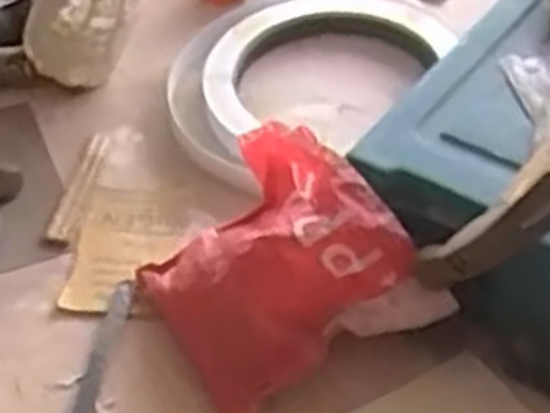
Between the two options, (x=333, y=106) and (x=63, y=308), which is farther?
(x=333, y=106)

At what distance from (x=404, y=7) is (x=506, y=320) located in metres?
0.35

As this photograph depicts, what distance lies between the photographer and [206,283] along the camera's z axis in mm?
646

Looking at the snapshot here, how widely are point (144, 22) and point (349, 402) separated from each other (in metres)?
0.40

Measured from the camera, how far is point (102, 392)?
65.0 centimetres

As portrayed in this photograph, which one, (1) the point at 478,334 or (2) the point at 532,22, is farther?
(2) the point at 532,22

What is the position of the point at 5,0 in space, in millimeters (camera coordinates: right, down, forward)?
(-223, -170, 885)

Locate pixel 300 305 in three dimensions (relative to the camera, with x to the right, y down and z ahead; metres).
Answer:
(0.014, 0.056, 0.627)

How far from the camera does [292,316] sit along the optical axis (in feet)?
2.06

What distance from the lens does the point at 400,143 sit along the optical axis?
646mm

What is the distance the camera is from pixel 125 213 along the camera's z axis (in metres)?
0.76

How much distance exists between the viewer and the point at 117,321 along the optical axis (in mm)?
684

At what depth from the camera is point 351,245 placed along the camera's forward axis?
61.9 cm

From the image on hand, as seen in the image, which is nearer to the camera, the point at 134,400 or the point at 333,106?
the point at 134,400

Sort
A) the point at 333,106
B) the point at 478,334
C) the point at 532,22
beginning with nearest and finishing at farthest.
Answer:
the point at 478,334
the point at 532,22
the point at 333,106

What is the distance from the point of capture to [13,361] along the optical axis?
66.3 centimetres

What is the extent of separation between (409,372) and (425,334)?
0.03 meters

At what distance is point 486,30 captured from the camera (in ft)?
2.39

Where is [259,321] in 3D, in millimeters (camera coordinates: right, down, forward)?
(-9, 66, 630)

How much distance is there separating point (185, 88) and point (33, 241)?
19.7 centimetres

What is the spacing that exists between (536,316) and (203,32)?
0.39 m

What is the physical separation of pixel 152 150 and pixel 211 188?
0.06 metres

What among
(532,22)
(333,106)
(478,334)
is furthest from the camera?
(333,106)
